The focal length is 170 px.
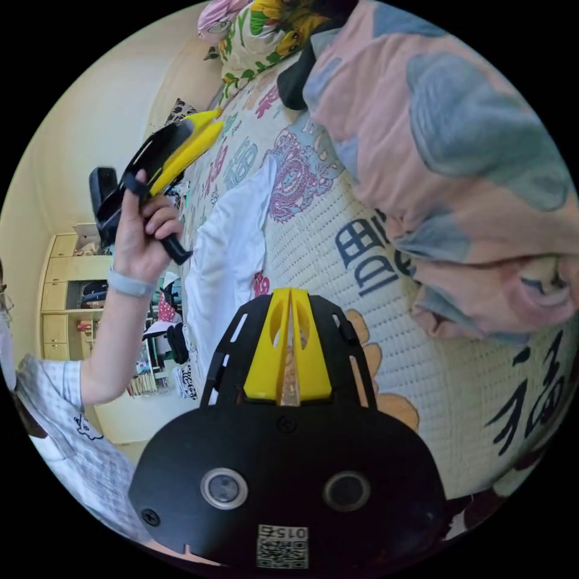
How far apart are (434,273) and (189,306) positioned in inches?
31.81

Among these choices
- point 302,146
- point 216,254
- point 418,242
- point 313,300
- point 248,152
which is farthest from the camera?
point 216,254

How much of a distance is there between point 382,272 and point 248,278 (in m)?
0.189

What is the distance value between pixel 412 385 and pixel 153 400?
2.928 m

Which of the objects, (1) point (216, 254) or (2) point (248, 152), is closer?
(2) point (248, 152)

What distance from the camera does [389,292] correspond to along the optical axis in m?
0.112

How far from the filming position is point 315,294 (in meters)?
0.161

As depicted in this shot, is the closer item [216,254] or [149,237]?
[149,237]

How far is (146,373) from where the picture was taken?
1.574 metres

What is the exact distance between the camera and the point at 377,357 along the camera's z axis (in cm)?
11.7

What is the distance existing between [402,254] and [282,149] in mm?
209

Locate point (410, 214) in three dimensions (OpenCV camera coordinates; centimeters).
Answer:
(6.0, -4.0, 6.8)

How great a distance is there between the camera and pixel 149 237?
174 millimetres

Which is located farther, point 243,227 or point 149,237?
point 243,227

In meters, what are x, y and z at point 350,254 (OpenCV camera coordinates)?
(0.049, -0.033, 0.133)

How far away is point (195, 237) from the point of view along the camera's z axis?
57.6 cm

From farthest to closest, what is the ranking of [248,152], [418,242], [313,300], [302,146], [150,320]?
1. [150,320]
2. [248,152]
3. [302,146]
4. [313,300]
5. [418,242]

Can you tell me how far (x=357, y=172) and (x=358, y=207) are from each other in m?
0.041

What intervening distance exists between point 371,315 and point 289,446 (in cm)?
10.8

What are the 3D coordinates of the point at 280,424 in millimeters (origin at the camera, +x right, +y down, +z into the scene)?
(-3, 42, 45)

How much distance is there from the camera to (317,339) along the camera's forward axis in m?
0.081

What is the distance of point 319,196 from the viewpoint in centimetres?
15.0

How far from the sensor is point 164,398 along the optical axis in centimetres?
176.6
